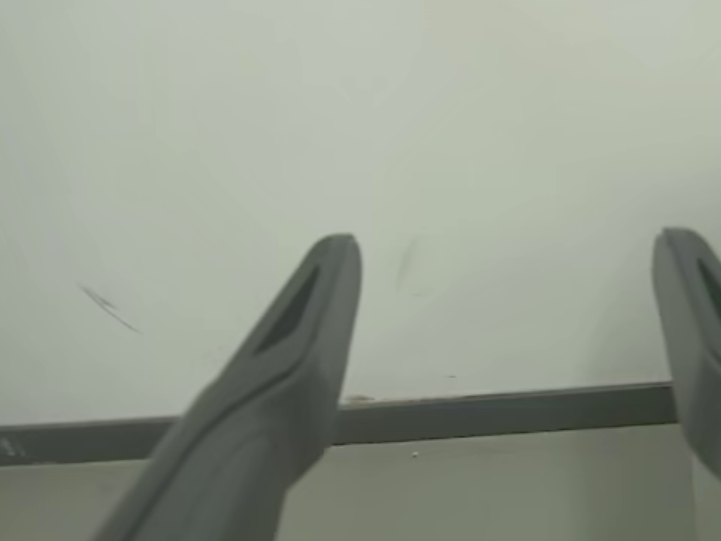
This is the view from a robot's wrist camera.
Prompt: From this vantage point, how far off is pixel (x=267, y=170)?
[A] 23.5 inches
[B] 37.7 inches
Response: [A] 23.5 inches

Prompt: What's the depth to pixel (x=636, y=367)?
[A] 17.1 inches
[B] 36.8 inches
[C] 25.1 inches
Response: [C] 25.1 inches

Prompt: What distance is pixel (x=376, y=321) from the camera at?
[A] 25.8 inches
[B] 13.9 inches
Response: [A] 25.8 inches

